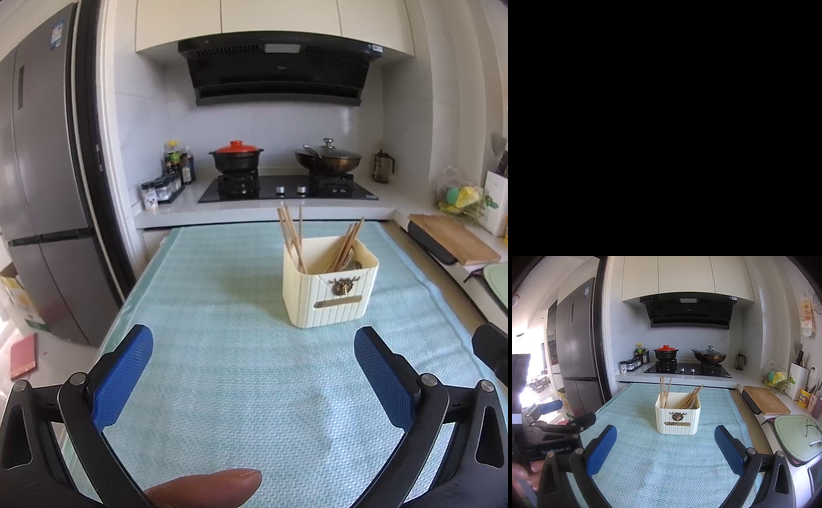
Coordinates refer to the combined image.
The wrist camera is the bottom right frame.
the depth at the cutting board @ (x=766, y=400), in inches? ~18.7 in
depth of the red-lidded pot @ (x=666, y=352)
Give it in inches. ~41.6 in
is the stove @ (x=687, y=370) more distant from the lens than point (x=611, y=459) yes
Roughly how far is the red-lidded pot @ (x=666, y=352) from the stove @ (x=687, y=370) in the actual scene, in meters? ~0.258 m
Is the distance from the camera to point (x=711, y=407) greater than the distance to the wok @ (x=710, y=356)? no
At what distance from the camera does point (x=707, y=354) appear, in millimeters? ~919 mm
